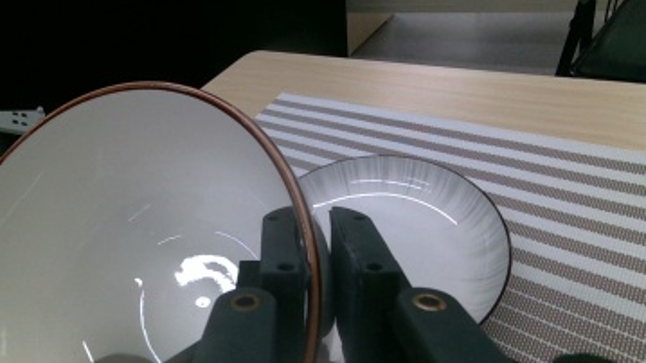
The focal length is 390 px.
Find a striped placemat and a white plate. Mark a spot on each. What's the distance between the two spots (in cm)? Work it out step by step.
Striped placemat: pixel (574, 191), depth ~ 29.0 cm
White plate: pixel (434, 214), depth ~ 29.7 cm
Offset across the image ~ 10.4 cm
Depth offset = 29.7 - 29.0 = 0.7 cm
Distance = sqrt(offset across the image**2 + depth offset**2) = sqrt(10.4**2 + 0.7**2) = 10.4 cm
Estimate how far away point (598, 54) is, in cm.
75.2
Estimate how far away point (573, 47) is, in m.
0.777
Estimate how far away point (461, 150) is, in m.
0.352
